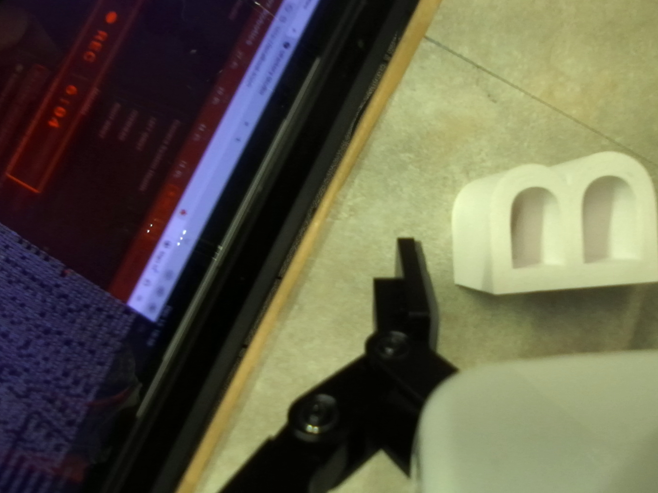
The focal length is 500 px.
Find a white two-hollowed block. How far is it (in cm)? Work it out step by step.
Position in the image: (484, 234)
Edges: (549, 167), (559, 288)
Span in pixels = √((559 - 549)² + (288 - 167)²) = 121 px
Real span ≈ 4.3 cm
Distance = focal length · real span / span in pixels = 500 · 4.3 / 121 = 17.8 cm
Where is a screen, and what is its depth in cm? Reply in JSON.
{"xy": [94, 131], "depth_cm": 21.3}
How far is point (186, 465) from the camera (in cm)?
19.8
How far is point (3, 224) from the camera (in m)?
0.219
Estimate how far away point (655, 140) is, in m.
0.226
